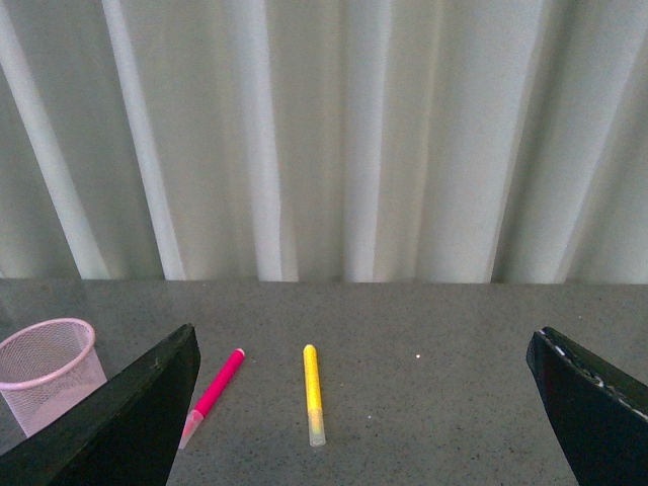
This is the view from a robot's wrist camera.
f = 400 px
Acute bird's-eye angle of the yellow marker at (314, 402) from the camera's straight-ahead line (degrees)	5°
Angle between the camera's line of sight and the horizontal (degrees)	28°
